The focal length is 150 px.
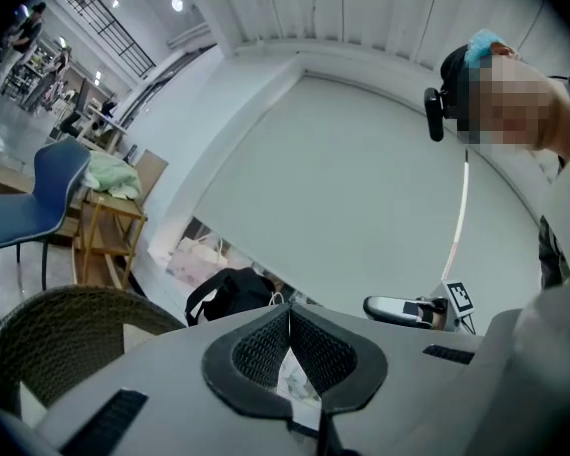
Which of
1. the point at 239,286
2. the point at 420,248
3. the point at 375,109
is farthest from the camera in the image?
the point at 375,109

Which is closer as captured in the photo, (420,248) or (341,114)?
(420,248)

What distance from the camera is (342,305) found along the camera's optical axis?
74.8 centimetres

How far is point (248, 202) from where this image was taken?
3.186 feet

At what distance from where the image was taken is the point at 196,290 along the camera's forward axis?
1.816 ft

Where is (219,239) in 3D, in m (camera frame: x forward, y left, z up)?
(0.982, 0.447, -0.078)

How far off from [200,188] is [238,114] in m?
0.616

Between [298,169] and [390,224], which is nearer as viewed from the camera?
[390,224]

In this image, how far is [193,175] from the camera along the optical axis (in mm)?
912

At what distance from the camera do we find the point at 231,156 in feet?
3.529

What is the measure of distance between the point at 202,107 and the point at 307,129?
37.75 inches

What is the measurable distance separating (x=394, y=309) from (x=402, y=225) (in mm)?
812

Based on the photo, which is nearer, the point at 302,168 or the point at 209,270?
the point at 209,270

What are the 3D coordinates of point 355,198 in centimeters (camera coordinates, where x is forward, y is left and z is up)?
(84.6, -42.0, 17.7)

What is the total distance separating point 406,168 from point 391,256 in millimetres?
603

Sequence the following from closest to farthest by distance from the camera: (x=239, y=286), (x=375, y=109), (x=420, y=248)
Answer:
(x=239, y=286) < (x=420, y=248) < (x=375, y=109)

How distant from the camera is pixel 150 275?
0.804m

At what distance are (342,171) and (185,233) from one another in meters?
1.231

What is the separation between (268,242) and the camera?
0.895 metres

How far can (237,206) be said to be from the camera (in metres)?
0.981

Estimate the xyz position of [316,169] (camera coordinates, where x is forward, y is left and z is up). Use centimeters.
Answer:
(92.8, -20.3, 37.8)

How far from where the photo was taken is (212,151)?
94.2cm

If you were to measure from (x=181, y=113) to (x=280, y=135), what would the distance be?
1072mm
